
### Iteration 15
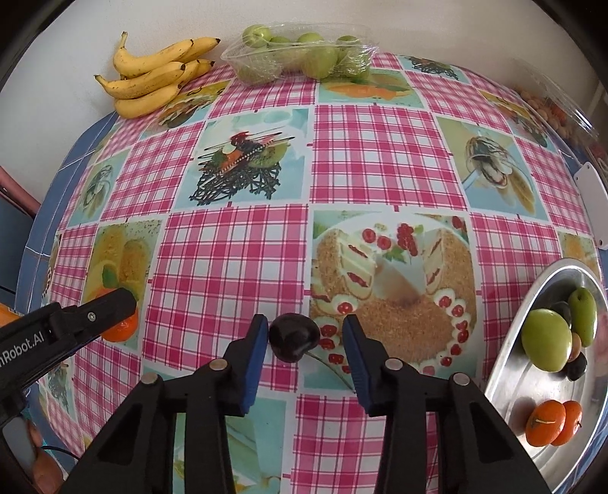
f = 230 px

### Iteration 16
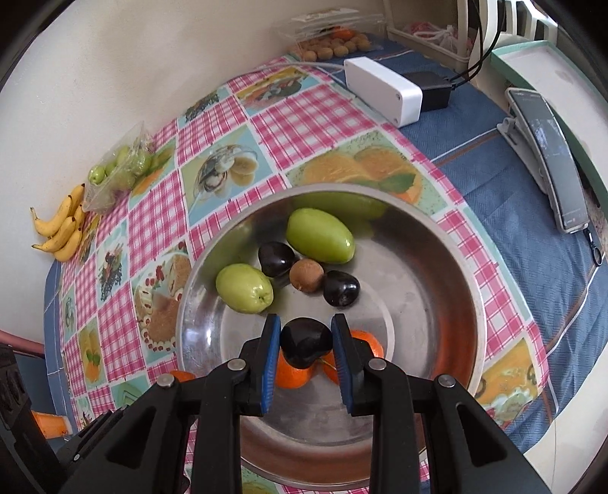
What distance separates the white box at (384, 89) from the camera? 182 mm.
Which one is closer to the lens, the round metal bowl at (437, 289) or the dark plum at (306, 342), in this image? The dark plum.
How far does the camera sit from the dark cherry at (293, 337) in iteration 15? 113 mm.
